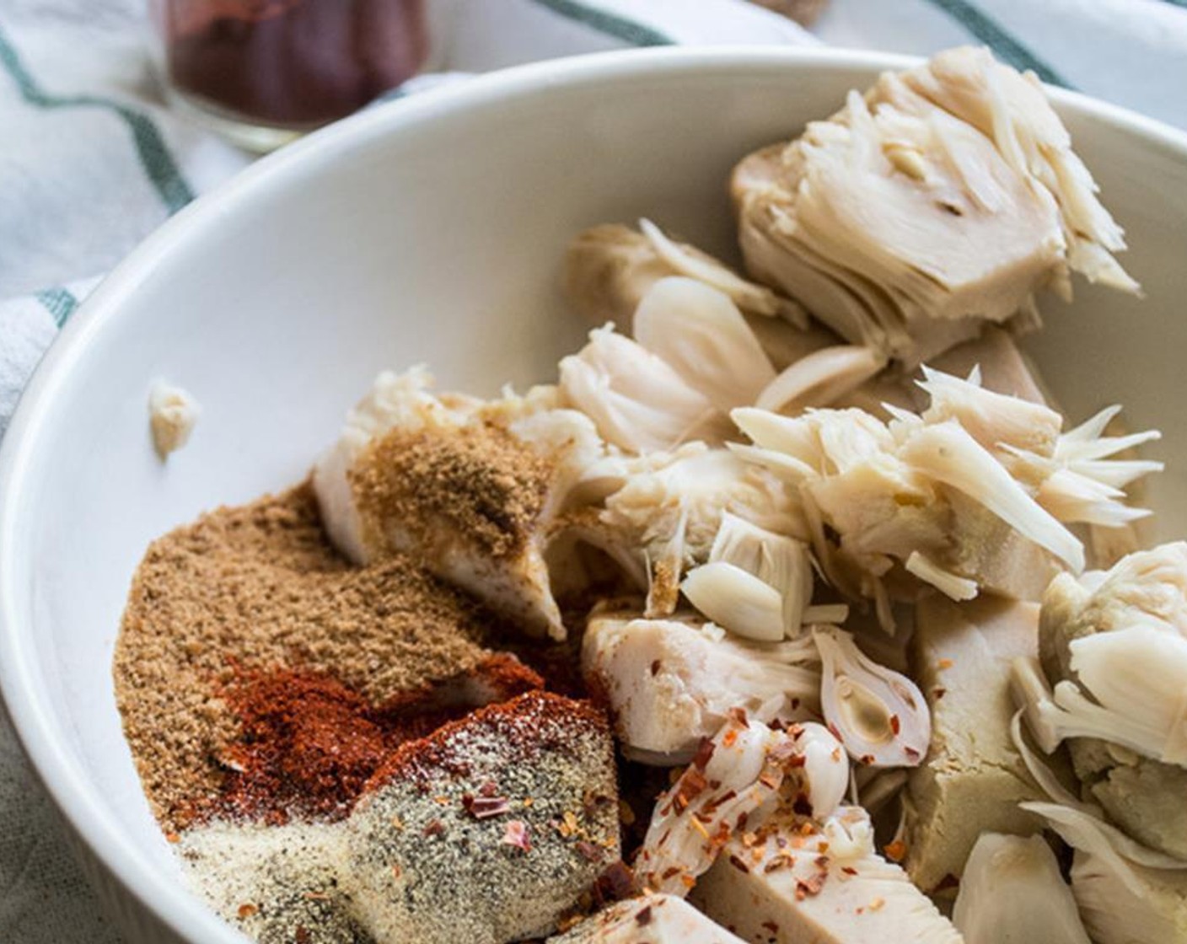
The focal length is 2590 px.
- Looking at the picture, what's the actual width of the brown sugar pile at pixel [271, 627] (centimetres)?
- About 5.0cm.
- Camera-to-brown sugar pile at pixel [271, 627] range (centimetres)?
- About 36.9cm.
